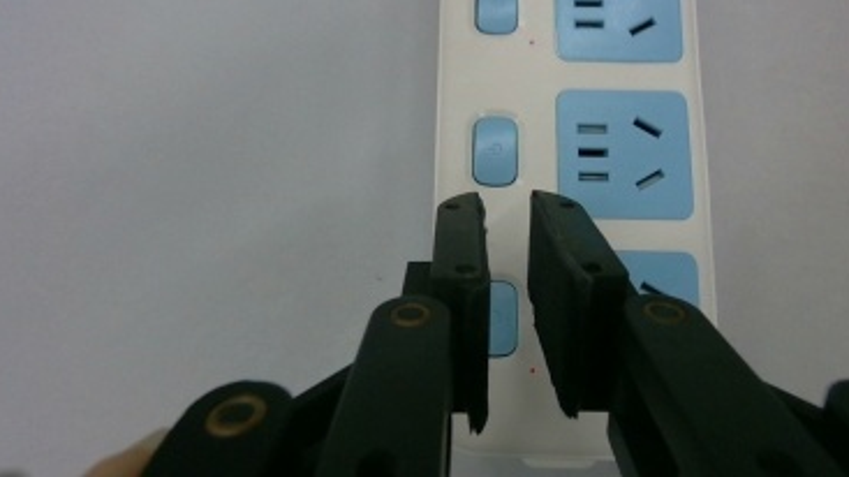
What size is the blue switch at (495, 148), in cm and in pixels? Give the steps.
True size ~ 1.9 cm
Edge pixels: (495, 116), (495, 186)
Size in the image = 186 - 116 = 70 px
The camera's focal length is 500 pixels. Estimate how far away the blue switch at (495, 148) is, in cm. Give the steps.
Distance from the camera = focal length * true size / size in the image = 500 * 1.9 / 70 = 13.6 cm
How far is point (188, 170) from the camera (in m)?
0.161
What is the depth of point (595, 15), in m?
0.138
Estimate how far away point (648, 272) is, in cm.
12.7
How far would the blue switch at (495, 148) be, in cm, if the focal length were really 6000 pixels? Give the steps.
Distance from the camera = focal length * true size / size in the image = 6000 * 1.9 / 70 = 162.9 cm
